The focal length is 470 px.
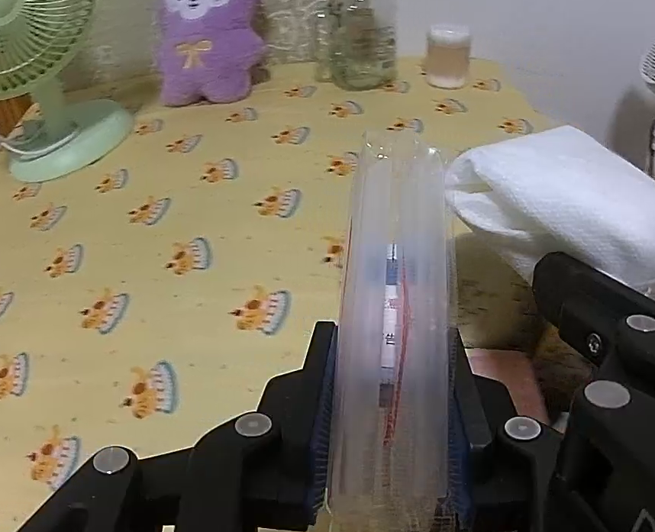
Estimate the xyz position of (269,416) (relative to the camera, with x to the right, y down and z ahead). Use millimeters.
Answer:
(-11, 28, 84)

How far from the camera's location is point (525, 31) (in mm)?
591

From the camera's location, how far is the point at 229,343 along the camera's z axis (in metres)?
0.284

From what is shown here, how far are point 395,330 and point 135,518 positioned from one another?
6.4 centimetres

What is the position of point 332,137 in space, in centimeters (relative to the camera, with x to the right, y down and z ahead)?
(0.4, -12.8, 45.7)

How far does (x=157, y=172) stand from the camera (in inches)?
17.22

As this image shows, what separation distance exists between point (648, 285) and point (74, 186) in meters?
0.492

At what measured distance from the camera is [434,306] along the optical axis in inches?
3.95

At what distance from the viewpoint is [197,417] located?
247 mm

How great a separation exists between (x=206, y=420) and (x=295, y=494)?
0.618 feet

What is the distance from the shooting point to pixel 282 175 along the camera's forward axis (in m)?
0.413

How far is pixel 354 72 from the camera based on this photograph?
52.7 cm

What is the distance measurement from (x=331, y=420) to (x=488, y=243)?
6.7 centimetres

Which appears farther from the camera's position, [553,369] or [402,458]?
[553,369]

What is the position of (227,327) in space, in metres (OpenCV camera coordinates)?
(-0.064, 0.040, 0.292)

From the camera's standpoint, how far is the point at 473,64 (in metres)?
0.593

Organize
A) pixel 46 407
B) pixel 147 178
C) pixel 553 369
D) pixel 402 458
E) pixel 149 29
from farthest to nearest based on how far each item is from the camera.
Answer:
pixel 149 29 → pixel 147 178 → pixel 46 407 → pixel 553 369 → pixel 402 458

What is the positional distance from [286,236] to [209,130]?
0.214 metres

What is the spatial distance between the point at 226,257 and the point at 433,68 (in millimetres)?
365

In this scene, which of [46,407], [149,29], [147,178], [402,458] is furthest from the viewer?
[149,29]

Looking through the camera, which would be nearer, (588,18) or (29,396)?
(29,396)

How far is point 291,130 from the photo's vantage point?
0.475 meters

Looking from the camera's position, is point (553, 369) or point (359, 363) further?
point (553, 369)
